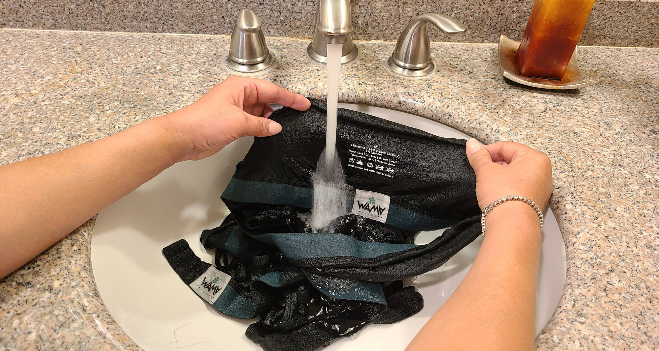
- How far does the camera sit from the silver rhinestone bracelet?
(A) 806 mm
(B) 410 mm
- (B) 410 mm
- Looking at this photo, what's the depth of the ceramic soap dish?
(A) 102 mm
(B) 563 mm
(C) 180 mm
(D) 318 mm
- (B) 563 mm
